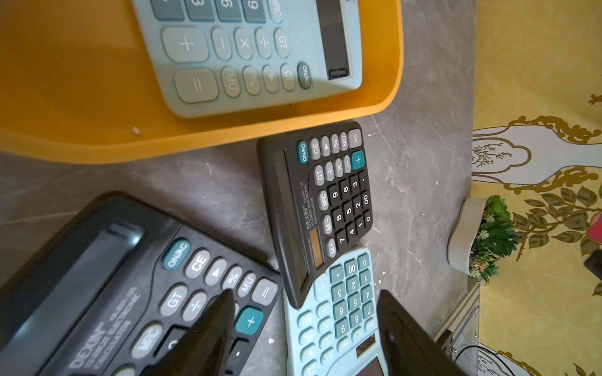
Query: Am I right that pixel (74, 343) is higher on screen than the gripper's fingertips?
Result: No.
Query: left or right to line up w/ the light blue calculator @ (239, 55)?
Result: I'd say left.
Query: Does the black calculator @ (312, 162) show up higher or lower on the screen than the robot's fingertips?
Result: In the 2D image, the black calculator @ (312, 162) appears higher than the robot's fingertips.
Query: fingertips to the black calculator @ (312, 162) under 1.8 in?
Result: no
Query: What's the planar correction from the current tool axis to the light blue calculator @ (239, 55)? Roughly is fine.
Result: Go 4 cm left and 10 cm up.
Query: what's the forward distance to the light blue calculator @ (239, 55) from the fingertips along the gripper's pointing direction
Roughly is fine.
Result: 10 cm forward.
